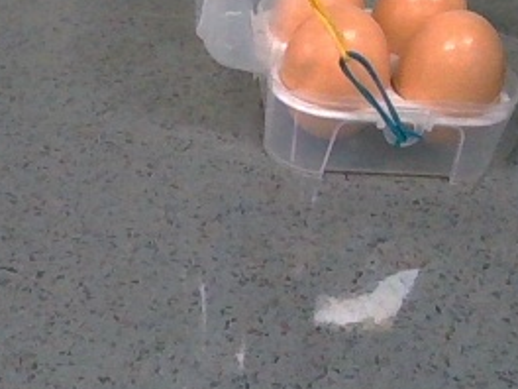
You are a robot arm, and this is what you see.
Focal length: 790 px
required jaw opening for the egg at (452, 65) ... 1.5 inches
